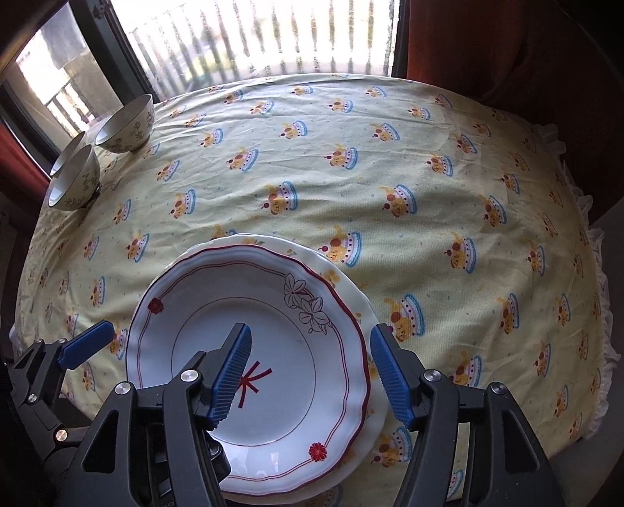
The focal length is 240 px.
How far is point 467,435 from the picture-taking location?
0.14m

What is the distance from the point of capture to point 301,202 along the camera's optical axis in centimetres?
22.9

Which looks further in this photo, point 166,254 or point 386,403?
point 166,254

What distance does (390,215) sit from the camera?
8.53 inches

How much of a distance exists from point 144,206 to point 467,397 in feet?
1.17

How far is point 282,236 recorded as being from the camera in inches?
8.62

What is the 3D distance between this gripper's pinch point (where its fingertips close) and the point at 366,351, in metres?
0.03

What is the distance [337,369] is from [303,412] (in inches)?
1.70

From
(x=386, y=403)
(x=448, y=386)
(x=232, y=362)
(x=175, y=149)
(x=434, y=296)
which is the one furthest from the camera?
(x=175, y=149)

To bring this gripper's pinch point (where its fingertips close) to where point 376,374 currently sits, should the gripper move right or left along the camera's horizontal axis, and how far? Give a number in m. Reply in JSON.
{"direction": "right", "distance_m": 0.040}

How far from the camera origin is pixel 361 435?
0.393 ft

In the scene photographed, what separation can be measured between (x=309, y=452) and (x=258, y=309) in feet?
0.35

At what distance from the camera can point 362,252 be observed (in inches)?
8.06

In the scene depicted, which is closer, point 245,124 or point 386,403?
point 386,403

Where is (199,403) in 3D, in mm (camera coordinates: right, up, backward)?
(-37, -46, -65)

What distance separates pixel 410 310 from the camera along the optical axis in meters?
0.19

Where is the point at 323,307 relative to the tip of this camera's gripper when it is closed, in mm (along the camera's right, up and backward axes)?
(7, 12, -15)

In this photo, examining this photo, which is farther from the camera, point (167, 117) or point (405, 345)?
point (167, 117)

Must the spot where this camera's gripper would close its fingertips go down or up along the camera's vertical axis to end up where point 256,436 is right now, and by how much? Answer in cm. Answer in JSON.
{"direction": "down", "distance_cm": 8.5}

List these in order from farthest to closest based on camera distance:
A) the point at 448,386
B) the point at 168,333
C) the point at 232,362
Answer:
1. the point at 168,333
2. the point at 232,362
3. the point at 448,386

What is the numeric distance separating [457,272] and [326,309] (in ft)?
0.45

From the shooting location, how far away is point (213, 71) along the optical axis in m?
0.46

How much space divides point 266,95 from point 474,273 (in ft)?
1.25

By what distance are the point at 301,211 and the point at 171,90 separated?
70.8 centimetres

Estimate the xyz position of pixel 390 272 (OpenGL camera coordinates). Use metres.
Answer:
(0.068, -0.004, -0.197)

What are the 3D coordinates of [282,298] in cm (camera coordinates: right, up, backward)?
(-1.8, -2.1, -16.0)

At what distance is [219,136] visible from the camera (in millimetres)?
283
